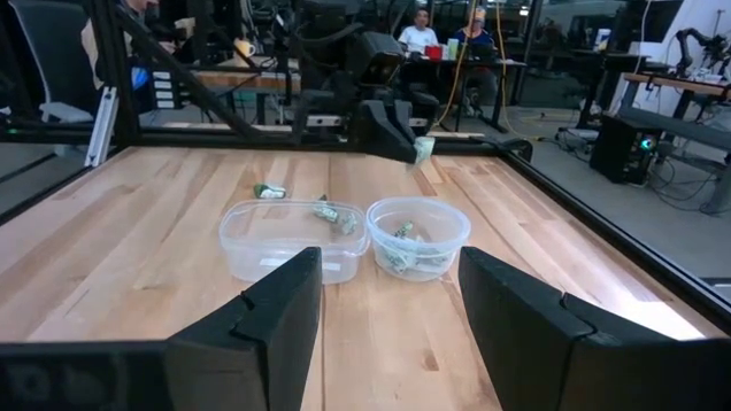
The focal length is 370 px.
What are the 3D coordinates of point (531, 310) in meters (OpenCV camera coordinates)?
(0.031, 0.020, 0.071)

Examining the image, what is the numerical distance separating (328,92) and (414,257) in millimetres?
173

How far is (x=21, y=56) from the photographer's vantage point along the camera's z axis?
689 mm

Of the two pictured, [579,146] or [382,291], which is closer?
[382,291]

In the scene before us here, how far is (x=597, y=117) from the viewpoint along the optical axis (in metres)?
3.584

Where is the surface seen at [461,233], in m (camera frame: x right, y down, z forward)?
(0.091, 0.027, 0.359)

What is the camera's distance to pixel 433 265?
1.186ft

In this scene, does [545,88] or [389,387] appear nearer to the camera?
[389,387]

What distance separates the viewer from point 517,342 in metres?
0.077

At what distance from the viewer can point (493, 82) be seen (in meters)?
3.639

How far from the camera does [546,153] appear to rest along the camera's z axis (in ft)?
11.032

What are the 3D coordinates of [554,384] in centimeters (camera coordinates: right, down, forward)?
(3.3, 3.1, 6.5)

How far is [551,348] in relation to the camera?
0.066 metres

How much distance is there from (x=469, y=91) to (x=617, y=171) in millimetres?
1484

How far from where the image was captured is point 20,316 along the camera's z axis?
0.300m

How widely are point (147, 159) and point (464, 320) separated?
572 millimetres

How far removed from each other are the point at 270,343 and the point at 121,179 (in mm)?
594

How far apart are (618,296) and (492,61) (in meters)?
3.526

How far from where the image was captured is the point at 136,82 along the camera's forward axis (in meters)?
0.683

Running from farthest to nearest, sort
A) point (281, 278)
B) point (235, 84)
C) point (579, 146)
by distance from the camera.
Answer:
point (579, 146) → point (235, 84) → point (281, 278)

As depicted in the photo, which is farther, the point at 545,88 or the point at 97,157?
the point at 545,88

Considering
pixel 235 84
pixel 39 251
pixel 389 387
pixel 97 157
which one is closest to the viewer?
pixel 389 387

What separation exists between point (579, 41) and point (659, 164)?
1.596 meters
